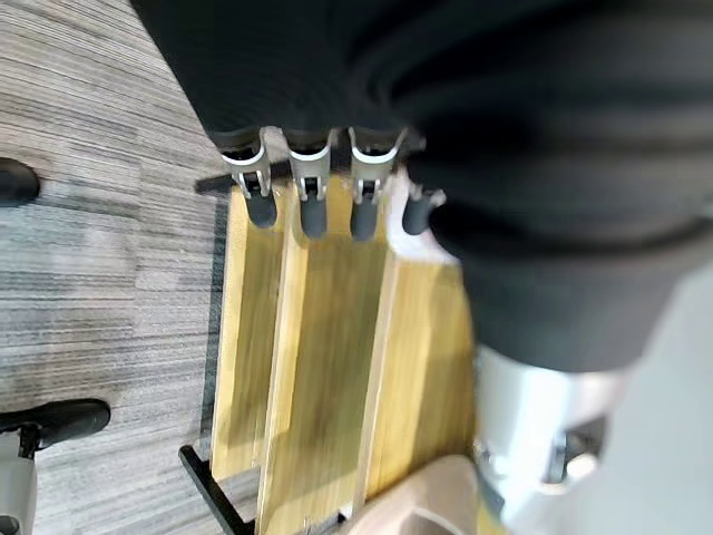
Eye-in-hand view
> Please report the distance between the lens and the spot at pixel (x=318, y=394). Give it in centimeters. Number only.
49.8
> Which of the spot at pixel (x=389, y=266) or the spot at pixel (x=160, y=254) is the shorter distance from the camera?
spot at pixel (x=389, y=266)
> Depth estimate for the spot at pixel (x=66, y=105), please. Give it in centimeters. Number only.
47.1
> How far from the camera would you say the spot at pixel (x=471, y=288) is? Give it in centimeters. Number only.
6.4
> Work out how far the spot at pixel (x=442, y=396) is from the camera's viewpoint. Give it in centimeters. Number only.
41.7
